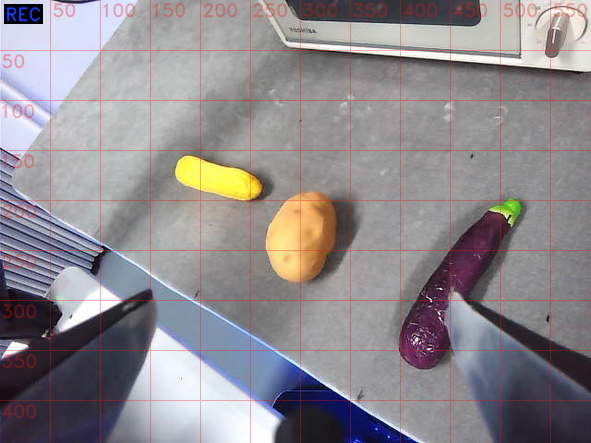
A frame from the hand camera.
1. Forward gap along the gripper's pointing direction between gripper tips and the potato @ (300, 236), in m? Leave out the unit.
0.238
